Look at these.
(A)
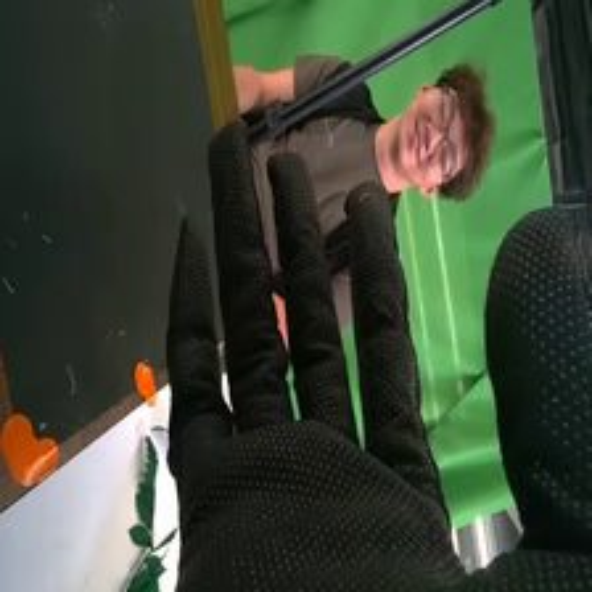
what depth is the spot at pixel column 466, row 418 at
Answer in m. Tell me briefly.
It's about 1.42 metres away.
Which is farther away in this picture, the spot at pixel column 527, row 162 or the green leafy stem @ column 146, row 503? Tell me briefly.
The spot at pixel column 527, row 162 is the farther one.
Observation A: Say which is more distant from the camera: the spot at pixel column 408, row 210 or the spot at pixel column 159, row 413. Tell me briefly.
Probably the spot at pixel column 408, row 210.
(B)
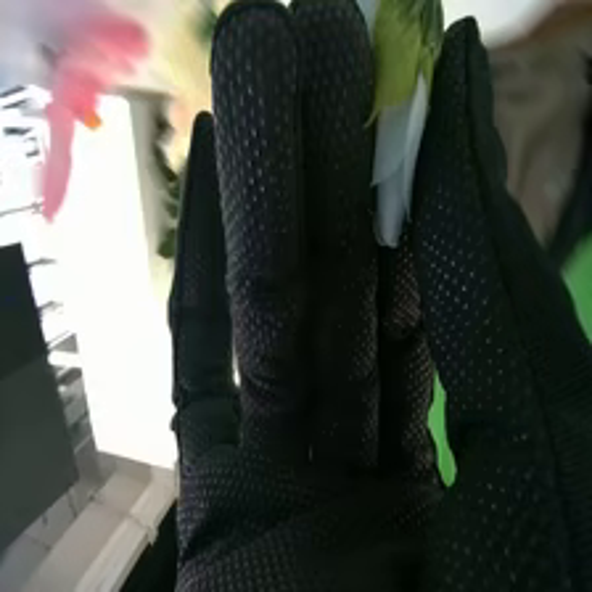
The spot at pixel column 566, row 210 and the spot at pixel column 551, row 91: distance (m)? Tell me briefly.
Somewhere around 0.15 metres.
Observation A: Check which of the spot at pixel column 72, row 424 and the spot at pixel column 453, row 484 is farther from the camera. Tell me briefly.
The spot at pixel column 453, row 484 is deeper.
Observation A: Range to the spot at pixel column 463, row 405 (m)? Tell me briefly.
Roughly 1.42 metres.
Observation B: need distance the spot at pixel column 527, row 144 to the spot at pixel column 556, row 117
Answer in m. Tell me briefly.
About 0.06 metres, straight-line.
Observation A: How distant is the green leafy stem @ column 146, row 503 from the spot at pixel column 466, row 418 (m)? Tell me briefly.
~1.54 metres
